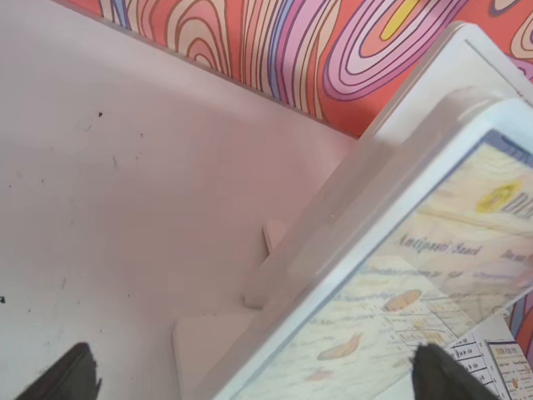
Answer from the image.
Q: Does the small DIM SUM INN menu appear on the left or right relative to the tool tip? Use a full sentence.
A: To grasp the small DIM SUM INN menu, the jaws have to slide right.
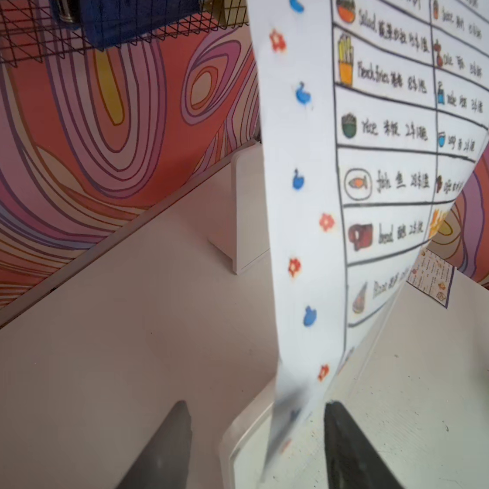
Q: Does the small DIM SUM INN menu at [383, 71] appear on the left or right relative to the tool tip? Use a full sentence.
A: To grasp the small DIM SUM INN menu at [383, 71], the jaws have to slide right.
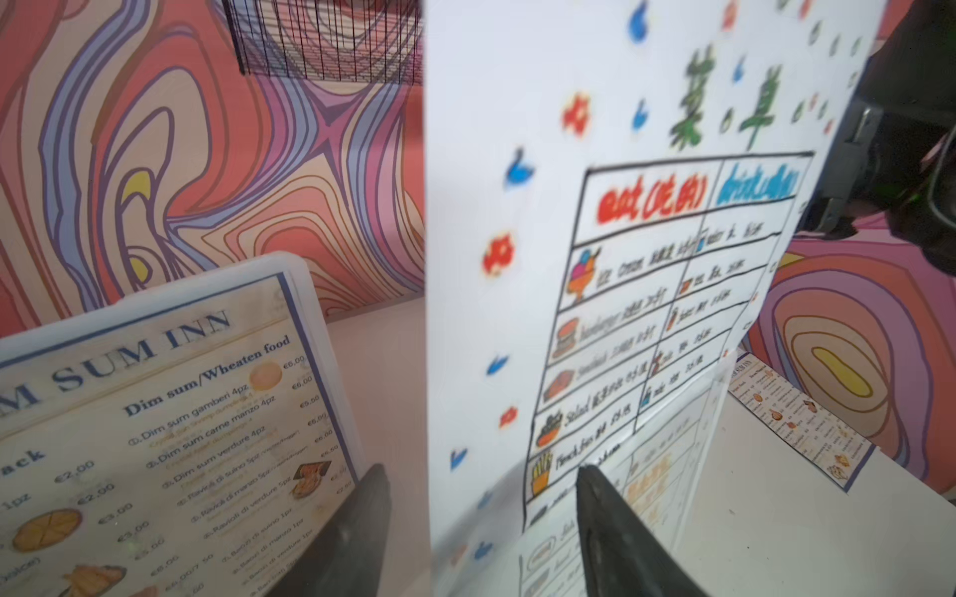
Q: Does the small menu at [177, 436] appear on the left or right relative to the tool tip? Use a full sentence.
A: To grasp the small menu at [177, 436], the jaws have to slide left.
